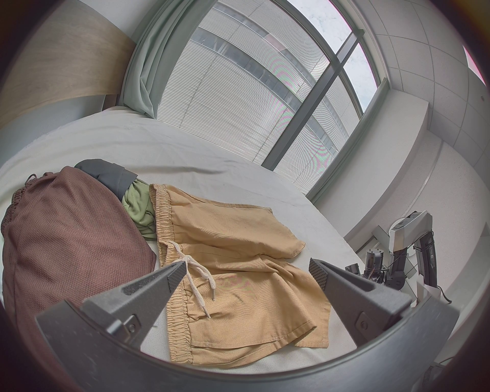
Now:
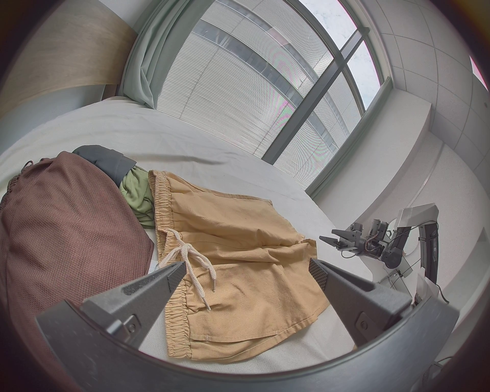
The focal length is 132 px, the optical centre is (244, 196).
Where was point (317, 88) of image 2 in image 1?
[315, 92]
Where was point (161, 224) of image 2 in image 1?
[162, 236]
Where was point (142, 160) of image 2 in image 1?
[143, 172]
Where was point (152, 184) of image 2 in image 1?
[153, 198]
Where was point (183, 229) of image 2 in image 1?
[183, 240]
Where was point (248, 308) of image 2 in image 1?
[247, 316]
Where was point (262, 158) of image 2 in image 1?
[263, 164]
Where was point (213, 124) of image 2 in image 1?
[213, 131]
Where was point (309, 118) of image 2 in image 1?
[308, 122]
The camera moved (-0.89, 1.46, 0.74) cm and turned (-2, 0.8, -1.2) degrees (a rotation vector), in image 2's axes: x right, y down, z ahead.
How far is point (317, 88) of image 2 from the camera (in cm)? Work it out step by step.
Match in image 1: (315, 92)
Lens distortion: too large to triangulate
Depth ~ 107.5 cm
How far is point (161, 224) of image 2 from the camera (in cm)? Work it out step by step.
Match in image 1: (162, 236)
Lens distortion: too large to triangulate
Depth ~ 19.5 cm
